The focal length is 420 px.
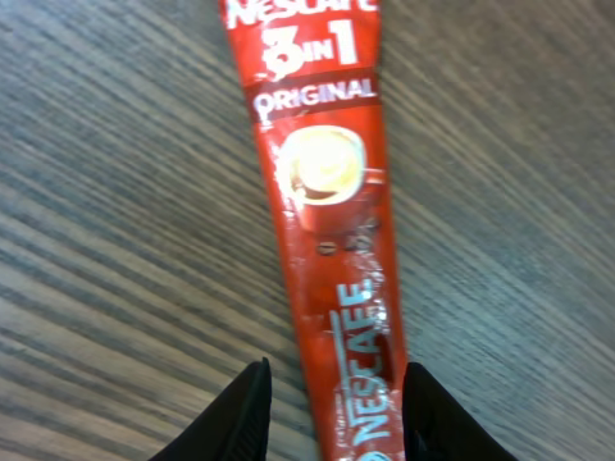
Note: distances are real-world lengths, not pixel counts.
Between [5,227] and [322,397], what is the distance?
0.260ft

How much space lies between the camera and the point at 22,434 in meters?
0.10

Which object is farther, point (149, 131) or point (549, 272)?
point (549, 272)

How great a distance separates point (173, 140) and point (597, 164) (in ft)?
0.36

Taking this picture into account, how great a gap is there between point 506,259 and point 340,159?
5.9 cm

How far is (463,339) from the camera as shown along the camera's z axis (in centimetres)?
11.5

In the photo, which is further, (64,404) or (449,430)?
(64,404)

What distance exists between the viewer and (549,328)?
11.8cm

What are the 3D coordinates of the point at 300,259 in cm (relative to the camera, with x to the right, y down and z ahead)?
(-0.1, 0.6, 9.2)

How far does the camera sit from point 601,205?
11.1cm

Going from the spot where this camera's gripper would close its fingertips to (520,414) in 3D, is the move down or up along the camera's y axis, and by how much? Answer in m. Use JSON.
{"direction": "down", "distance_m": 0.022}

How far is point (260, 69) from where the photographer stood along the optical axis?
83mm

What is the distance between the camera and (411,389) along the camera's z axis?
0.08 metres

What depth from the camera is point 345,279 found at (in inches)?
3.62

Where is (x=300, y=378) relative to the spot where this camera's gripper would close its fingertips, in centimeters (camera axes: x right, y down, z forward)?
(-0.8, 0.5, 1.6)

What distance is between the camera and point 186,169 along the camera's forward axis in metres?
0.10

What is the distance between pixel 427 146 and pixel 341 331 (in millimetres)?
49

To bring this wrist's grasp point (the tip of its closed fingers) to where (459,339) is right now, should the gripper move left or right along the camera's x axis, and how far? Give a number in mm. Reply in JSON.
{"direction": "right", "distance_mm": 36}

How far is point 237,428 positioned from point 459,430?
0.03m

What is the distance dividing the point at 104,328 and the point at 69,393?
1.9cm

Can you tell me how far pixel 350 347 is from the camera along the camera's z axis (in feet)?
0.32

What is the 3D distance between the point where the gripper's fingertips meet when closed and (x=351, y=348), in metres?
0.008

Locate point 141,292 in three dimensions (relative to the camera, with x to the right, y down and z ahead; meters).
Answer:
(-0.038, 0.015, 0.100)

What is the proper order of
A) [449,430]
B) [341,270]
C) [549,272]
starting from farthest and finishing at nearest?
[549,272] → [341,270] → [449,430]

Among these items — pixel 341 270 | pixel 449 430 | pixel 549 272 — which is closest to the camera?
pixel 449 430

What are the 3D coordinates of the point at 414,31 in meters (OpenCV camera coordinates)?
(0.025, -0.046, 0.094)

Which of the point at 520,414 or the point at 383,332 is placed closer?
the point at 383,332
